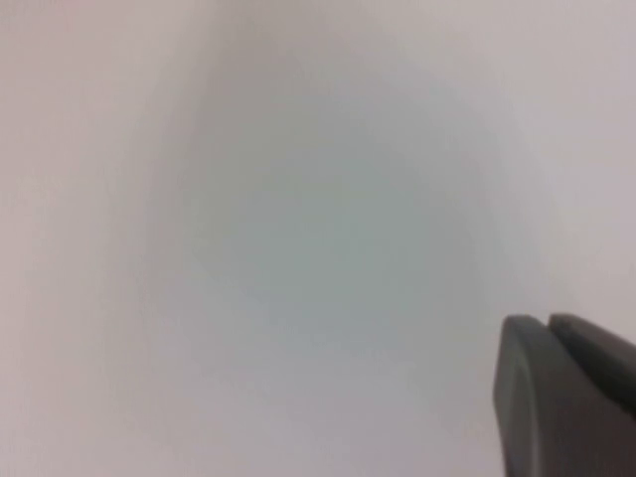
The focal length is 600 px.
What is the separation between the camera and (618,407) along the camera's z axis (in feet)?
0.244

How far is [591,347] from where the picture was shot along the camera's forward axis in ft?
0.319

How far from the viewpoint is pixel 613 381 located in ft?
0.279

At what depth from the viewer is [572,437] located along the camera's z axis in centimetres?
6.3

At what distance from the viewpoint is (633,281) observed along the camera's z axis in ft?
0.830

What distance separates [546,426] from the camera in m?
0.068

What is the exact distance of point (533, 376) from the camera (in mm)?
89
